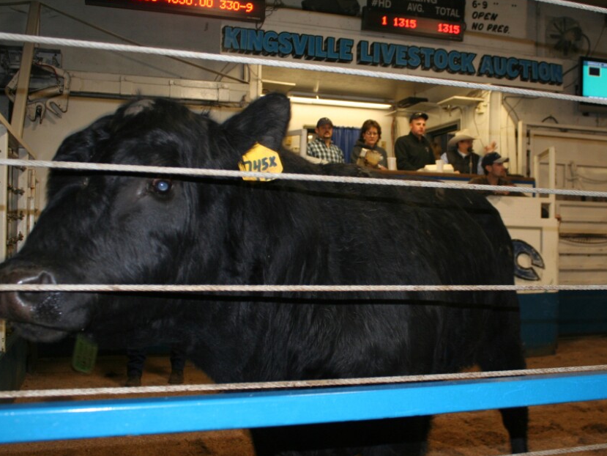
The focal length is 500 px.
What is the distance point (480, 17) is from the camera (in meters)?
9.67

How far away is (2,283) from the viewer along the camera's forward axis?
1163 mm

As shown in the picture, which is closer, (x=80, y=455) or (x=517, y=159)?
(x=80, y=455)

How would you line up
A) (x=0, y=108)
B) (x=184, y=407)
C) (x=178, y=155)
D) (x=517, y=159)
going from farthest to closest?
(x=517, y=159), (x=0, y=108), (x=178, y=155), (x=184, y=407)

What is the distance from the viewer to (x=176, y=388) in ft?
3.09

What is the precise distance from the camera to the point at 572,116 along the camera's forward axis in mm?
10534

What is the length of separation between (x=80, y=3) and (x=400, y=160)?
5.64 m

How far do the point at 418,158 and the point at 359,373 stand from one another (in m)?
6.75

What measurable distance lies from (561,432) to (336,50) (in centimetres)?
682

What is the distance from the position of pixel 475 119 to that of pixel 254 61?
998 cm

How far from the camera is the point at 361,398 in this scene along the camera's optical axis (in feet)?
3.19

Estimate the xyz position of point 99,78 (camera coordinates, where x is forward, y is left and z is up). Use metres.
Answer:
(7.38, 3.01, 2.21)

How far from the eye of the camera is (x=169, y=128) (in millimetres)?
1641

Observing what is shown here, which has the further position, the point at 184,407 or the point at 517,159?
the point at 517,159

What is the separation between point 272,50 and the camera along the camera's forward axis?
825 centimetres

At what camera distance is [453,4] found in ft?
29.7

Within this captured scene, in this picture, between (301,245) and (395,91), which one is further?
(395,91)

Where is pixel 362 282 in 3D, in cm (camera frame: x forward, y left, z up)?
(198, -23, -22)

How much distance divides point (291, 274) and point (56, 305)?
2.87 feet

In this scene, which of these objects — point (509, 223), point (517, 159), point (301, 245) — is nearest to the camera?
point (301, 245)

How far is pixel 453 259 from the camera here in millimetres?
2634

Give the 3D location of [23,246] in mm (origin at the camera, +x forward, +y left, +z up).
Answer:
(1379, 767, -51)

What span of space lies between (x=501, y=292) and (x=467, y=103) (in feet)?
26.1
